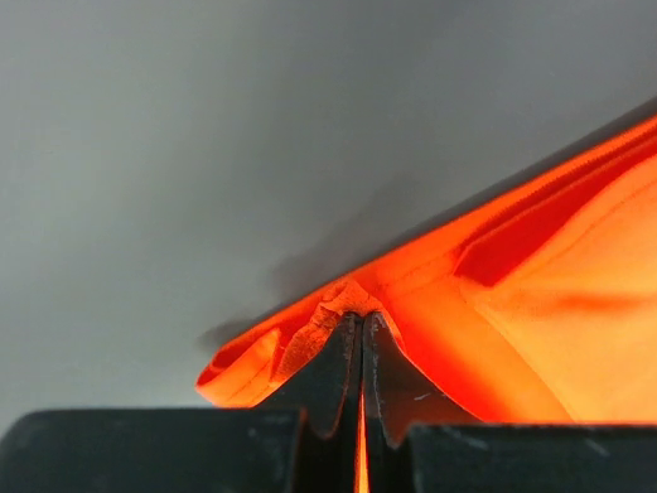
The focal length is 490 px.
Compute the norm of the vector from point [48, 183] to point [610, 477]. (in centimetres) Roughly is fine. 16 centimetres
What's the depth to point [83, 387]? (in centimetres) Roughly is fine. 19 centimetres
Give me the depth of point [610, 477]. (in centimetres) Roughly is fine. 3 centimetres
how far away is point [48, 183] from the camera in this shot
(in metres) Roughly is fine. 0.15 metres
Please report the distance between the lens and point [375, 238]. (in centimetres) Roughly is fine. 15 centimetres
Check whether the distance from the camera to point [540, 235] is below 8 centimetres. no
